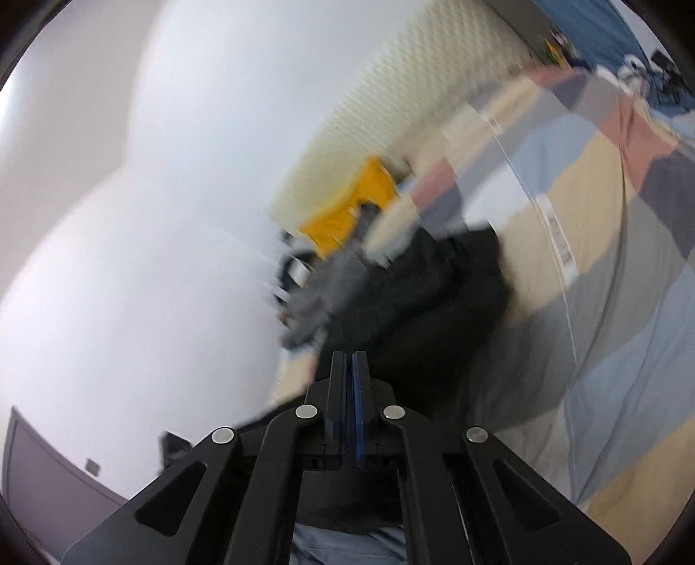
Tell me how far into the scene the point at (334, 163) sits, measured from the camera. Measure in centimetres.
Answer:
About 128.8cm
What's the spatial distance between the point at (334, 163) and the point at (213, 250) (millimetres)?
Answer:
About 1139mm
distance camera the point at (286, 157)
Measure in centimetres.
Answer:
About 140.7cm
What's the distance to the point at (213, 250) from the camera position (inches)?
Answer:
About 71.8in
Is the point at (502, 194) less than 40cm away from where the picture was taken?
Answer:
No
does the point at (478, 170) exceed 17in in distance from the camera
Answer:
Yes
